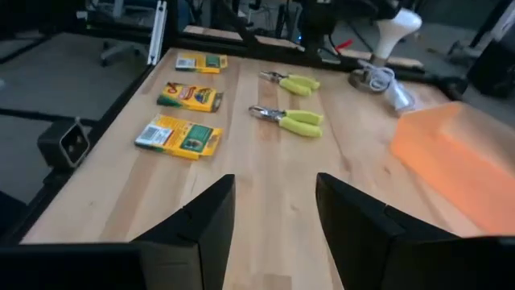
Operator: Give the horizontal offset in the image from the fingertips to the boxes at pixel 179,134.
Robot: It comes to 12.8 centimetres to the left.
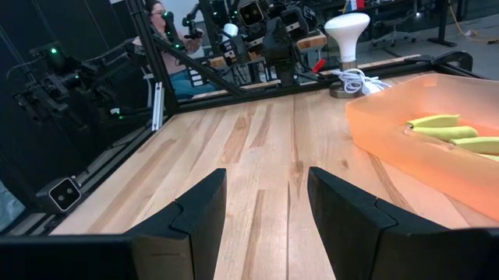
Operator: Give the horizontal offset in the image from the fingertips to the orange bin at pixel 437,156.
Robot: It comes to 19.2 centimetres to the right.
